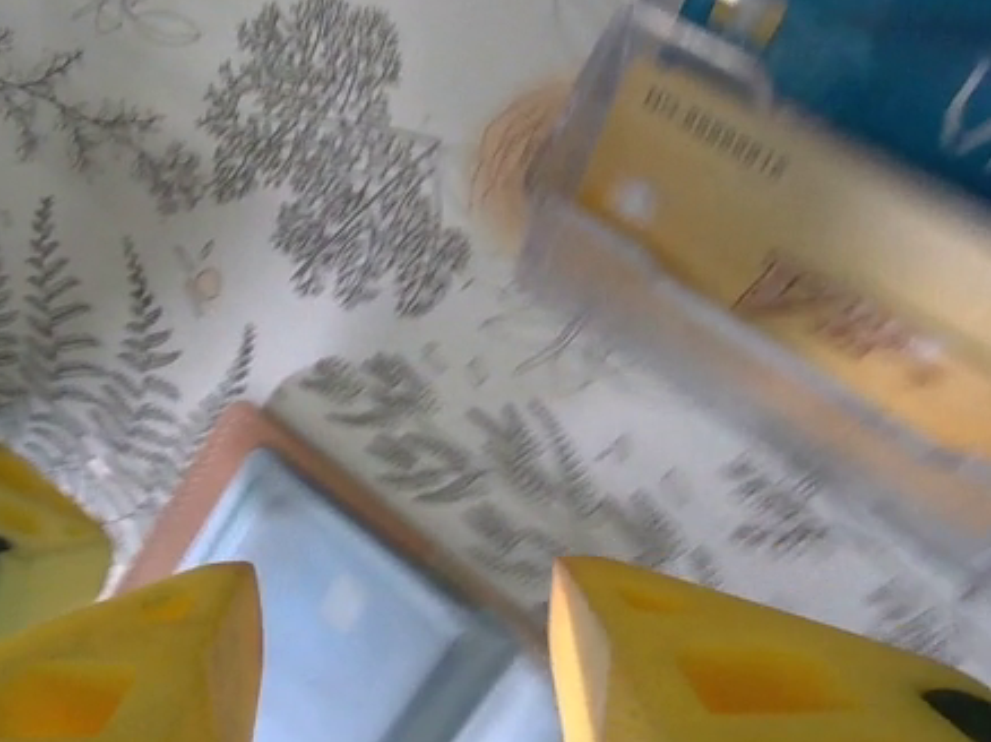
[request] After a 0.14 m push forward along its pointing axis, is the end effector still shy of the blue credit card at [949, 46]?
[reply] No
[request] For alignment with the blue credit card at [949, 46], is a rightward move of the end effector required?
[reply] Yes
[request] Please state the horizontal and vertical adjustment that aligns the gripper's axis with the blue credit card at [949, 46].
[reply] Right 0.078 m, up 0.047 m
